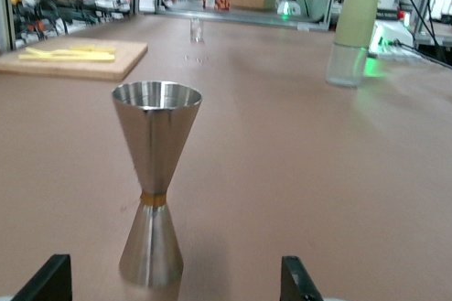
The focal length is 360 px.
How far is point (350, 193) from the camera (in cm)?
33.6
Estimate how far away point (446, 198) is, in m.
0.339
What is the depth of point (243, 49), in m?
1.066
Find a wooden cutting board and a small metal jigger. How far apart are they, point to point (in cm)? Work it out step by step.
Wooden cutting board: at (128, 51), depth ≈ 81.0 cm
Small metal jigger: at (156, 111), depth ≈ 17.7 cm
Gap across the image ≈ 21.9 cm
Depth gap = 81.0 - 17.7 = 63.3 cm
Distance = sqrt(gap across the image^2 + depth gap^2) = sqrt(21.9^2 + 63.3^2) = 67.0 cm
